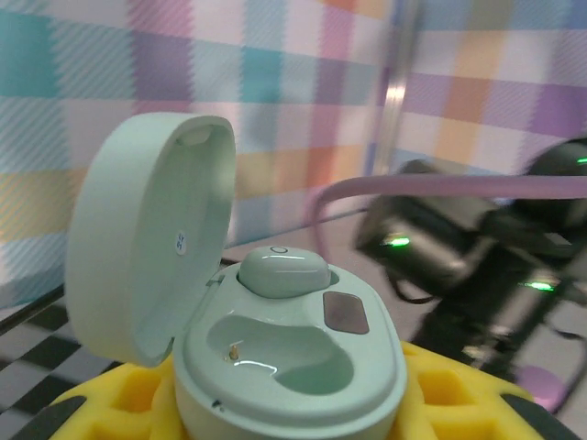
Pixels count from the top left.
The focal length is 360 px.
[INFO] depth to pixel [300, 114]: 708 mm
[INFO] Distance (the small round white sticker at [180, 241], pixel [97, 51]): 479 mm
[INFO] the small round white sticker at [180, 241] z-depth: 81 mm
